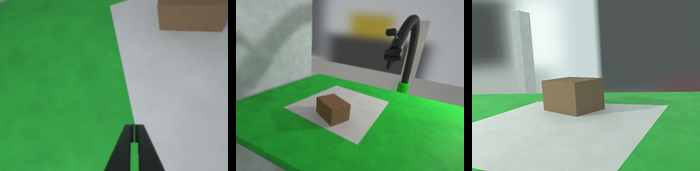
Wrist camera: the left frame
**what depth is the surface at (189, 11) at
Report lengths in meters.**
0.328m from the camera.

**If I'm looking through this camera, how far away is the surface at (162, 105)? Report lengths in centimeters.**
About 34.7cm from the camera.

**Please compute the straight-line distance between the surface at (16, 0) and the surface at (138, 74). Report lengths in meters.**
Close to 0.388m.

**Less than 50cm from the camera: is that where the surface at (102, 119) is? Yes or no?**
yes

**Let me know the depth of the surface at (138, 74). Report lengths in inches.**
Looks like 14.9in.

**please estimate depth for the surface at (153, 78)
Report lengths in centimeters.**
Depth: 36.8cm.

